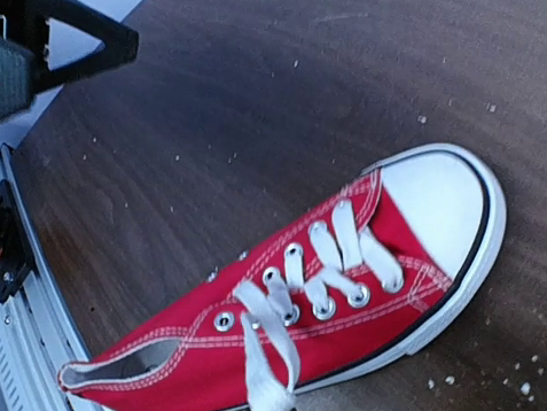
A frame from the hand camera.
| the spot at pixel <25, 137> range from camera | 498 millimetres |
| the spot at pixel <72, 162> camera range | 395 millimetres |
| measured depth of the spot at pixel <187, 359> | 168 millimetres |
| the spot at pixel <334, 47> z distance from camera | 297 millimetres |
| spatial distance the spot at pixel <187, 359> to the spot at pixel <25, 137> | 501 millimetres |
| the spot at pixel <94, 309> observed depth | 289 millimetres |
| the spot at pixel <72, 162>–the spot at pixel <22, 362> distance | 222 millimetres |
